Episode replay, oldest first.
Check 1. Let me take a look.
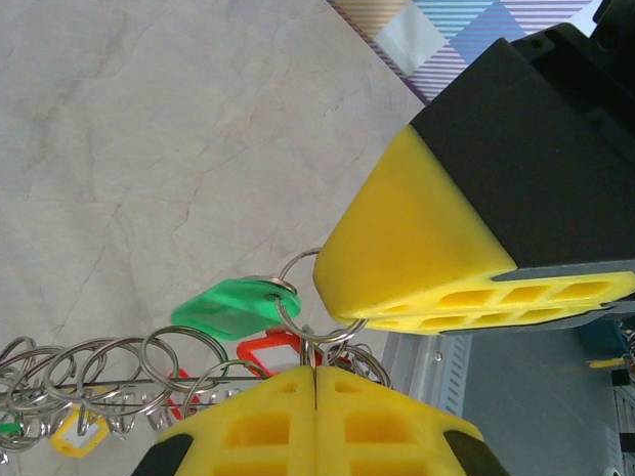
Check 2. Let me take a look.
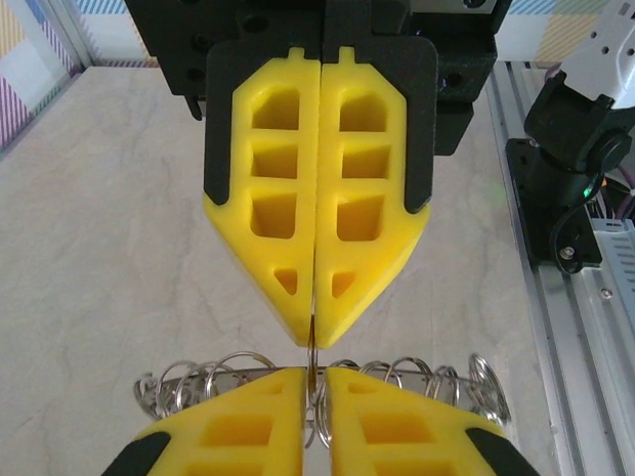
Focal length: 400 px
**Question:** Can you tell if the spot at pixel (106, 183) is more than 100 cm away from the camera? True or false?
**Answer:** False.

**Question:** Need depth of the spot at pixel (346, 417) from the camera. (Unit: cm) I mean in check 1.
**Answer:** 7 cm.

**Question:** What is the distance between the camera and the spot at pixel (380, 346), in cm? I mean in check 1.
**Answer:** 42 cm.

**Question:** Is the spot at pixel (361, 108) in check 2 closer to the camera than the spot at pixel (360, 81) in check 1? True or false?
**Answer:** True.

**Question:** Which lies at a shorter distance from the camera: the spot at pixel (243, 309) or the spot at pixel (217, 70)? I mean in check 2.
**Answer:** The spot at pixel (217, 70).

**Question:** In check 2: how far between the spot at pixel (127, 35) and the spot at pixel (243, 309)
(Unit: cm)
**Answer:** 62 cm.

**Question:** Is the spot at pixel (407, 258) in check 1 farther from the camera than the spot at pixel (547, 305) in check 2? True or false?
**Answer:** False.

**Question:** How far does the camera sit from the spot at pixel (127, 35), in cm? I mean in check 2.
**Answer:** 74 cm.

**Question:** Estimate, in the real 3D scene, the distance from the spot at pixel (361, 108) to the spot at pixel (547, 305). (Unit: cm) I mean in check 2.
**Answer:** 39 cm.

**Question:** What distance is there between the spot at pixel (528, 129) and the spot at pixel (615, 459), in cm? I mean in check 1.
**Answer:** 77 cm.

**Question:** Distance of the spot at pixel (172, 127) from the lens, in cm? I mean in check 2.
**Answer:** 61 cm.

